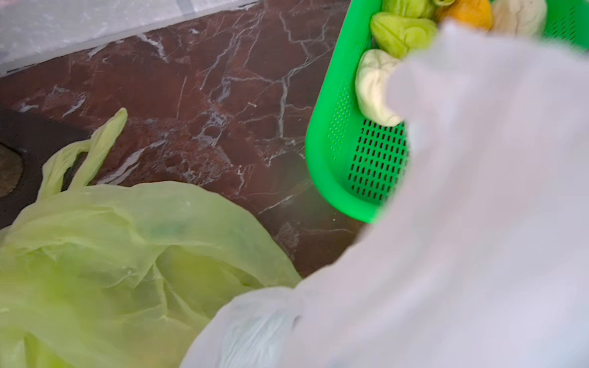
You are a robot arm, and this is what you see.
**Question:** How much extra distance from the camera does pixel 248,183 have compared with the yellow-green plastic bag at 99,274, in meters?
**Answer:** 0.181 m

**Question:** How much extra distance from the camera does pixel 271,21 have compared with pixel 181,213, in meters?
**Answer:** 0.213 m

**Question:** How much extra distance from the camera does pixel 19,95 have compared with pixel 336,238, in meters?
**Answer:** 0.069 m

**Question:** Give me the range from the camera to pixel 5,222. [meters]
**Answer:** 0.392 m

**Question:** For this image, determine the depth of pixel 396,147. [meters]
**Answer:** 0.395 m

**Question:** Distance from pixel 336,238 to the yellow-green plastic bag at 99,274, in meters?
**Answer:** 0.227 m

**Question:** Estimate the distance that separates pixel 19,95 and pixel 181,213. [meters]
**Answer:** 0.354 m

